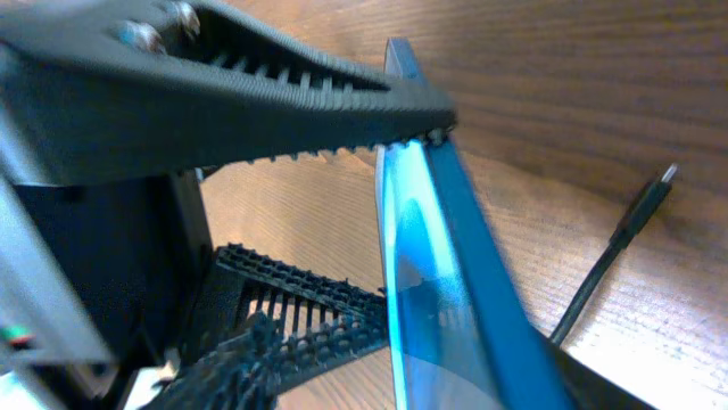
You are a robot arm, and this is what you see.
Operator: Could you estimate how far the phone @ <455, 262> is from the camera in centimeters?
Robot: 5.4 centimetres
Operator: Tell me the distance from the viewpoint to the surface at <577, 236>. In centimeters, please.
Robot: 16.5 centimetres
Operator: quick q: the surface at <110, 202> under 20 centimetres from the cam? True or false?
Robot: true
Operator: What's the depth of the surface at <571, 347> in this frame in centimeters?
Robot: 16.2 centimetres
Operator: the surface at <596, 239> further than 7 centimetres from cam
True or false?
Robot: true
